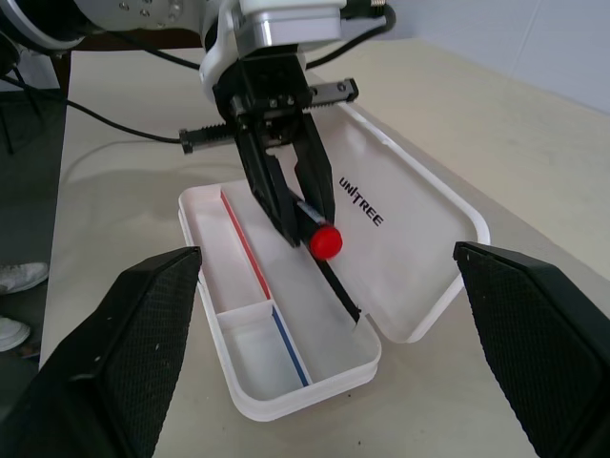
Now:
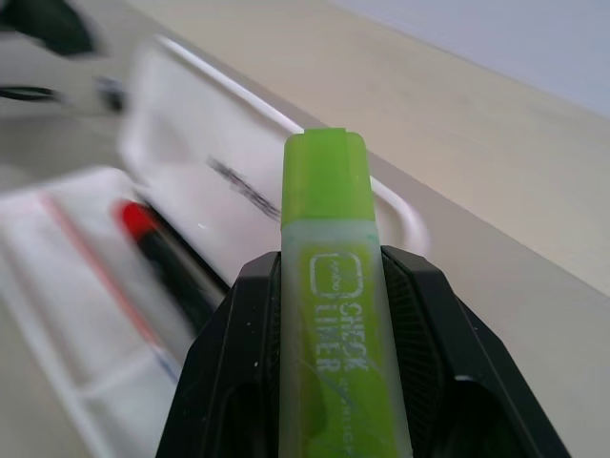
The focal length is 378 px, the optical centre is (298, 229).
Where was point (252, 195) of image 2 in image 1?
[358, 205]
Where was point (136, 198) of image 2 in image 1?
hidden
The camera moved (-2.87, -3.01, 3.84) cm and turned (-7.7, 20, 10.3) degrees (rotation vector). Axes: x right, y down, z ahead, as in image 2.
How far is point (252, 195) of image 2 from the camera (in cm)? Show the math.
In image 1: (358, 205)
Lens distortion: small
Corrected for the turn = (358, 205) rotated by (7.7, -20, -10.3) degrees = (215, 154)
Disparity in y = 154 - 195 = -41 px
Pixels from centre = 154 - 229 = -75 px
Depth = (focal length * move down - pixels from centre * move ahead) / disparity = (378 * (-3.01) - (-75) * 3.84) / (-41) = (-1137.78 - (-288)) / (-41) = -849.78 / (-41) = 20.7 cm
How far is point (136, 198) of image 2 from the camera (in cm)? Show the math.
In image 1: hidden, so can't triangulate
Depth by eye ≈ 26.6 cm
